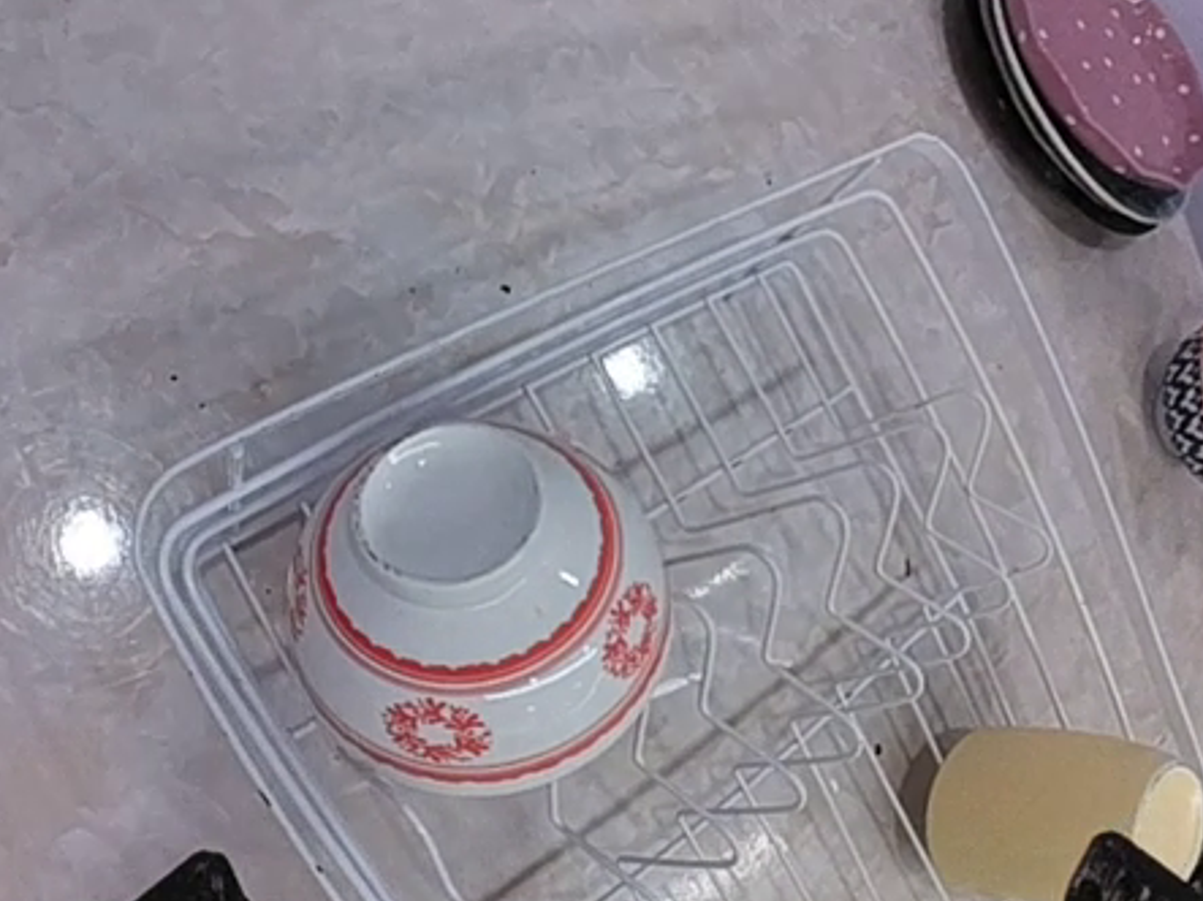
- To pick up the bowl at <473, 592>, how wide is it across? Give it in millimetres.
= 101
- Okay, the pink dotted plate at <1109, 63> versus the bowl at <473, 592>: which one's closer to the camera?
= bowl
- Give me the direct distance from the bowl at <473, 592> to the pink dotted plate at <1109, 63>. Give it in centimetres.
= 53.1
